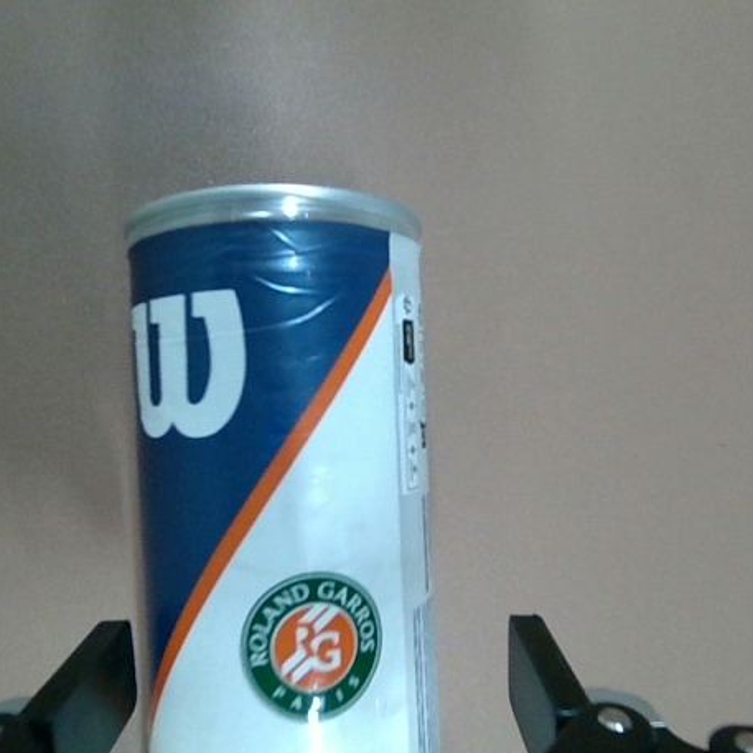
(1) How much must you move, and which ways, to put your fingers on the can? I need it in millimetres. Say it as you would aloud.
Solution: Left five millimetres, up forty-seven millimetres, back forty-one millimetres
